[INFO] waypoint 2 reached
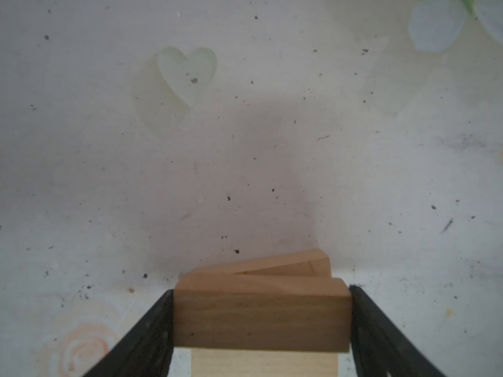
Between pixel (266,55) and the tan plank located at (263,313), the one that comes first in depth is the tan plank located at (263,313).
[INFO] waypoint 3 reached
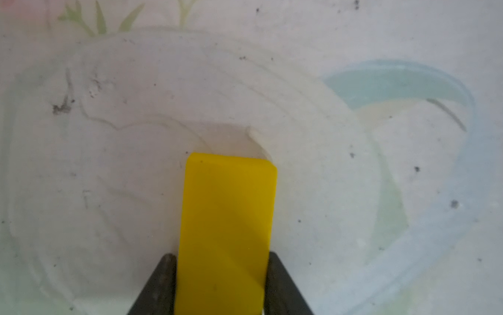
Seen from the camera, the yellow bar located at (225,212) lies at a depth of 8.4 centimeters.
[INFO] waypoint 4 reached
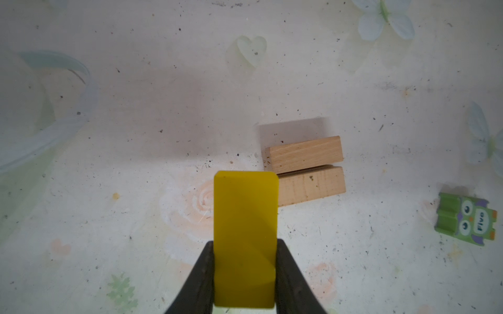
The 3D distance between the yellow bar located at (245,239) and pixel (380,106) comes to 23.9 centimeters.
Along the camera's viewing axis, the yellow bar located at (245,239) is 8.2 centimeters out.
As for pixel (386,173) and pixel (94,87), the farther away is pixel (386,173).
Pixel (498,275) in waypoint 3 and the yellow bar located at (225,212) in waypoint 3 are 11.0 centimeters apart.
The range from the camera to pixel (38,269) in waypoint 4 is 15.2 centimeters.
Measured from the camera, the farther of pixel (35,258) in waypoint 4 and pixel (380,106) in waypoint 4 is pixel (380,106) in waypoint 4.
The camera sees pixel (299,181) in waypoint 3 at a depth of 10.0 centimeters.
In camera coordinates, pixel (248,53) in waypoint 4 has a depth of 19.4 centimeters.
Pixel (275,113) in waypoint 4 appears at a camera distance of 19.6 centimeters.
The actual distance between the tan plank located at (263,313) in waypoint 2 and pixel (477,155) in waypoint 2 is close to 16.2 centimeters.
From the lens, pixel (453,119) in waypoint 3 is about 10.3 centimeters away.
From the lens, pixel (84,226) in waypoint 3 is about 9.4 centimeters away.
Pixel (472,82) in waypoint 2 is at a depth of 12.8 centimeters.
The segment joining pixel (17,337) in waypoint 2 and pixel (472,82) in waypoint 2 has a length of 30.1 centimeters.
